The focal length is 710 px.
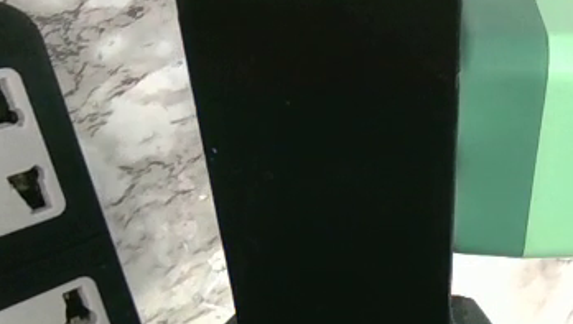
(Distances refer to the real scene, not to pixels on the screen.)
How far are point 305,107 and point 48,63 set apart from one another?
0.338 ft

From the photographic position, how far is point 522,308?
1.052 feet

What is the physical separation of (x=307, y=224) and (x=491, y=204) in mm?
36

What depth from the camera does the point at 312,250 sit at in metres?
0.09

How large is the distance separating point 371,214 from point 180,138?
13.9cm

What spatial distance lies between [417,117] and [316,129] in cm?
1.2

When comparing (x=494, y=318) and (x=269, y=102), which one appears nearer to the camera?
(x=269, y=102)

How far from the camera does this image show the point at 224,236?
9.3cm

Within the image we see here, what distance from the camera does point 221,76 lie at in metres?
0.08

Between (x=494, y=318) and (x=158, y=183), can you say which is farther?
(x=494, y=318)

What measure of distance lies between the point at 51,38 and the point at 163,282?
0.07m

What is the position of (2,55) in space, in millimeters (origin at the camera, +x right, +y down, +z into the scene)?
(-59, -22, 164)

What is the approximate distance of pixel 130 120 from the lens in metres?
0.21

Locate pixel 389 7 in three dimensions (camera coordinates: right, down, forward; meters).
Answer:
(0.011, -0.016, 0.076)

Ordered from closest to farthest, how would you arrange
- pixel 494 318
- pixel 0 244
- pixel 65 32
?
pixel 0 244
pixel 65 32
pixel 494 318

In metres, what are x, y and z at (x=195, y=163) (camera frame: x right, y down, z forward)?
(-0.027, 0.001, 0.224)

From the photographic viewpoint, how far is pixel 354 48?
7.8 centimetres

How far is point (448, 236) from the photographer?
9.0cm

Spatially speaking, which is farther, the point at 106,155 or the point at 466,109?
the point at 106,155

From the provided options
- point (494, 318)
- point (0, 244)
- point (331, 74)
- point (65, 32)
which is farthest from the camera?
point (494, 318)

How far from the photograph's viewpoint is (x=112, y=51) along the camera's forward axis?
0.21 meters

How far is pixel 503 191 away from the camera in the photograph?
4.27 inches

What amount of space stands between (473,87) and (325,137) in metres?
0.03
